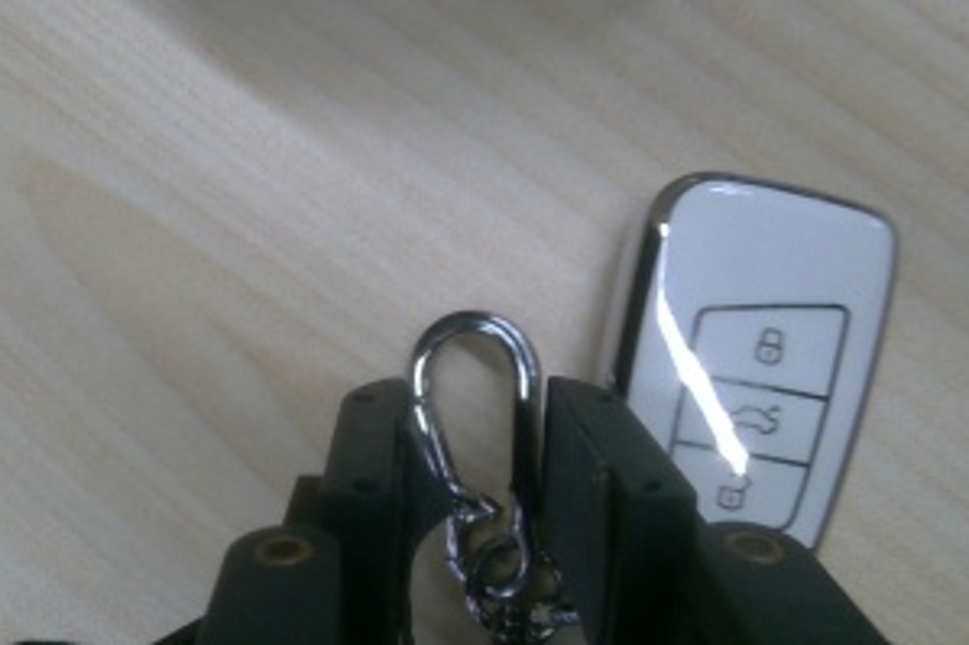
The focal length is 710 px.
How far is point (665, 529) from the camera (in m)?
0.072
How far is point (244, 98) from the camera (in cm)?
12.7
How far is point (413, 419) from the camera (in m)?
0.100
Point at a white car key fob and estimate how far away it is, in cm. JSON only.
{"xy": [747, 325], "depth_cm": 11.9}
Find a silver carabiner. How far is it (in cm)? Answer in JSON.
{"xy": [471, 322], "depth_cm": 12.0}
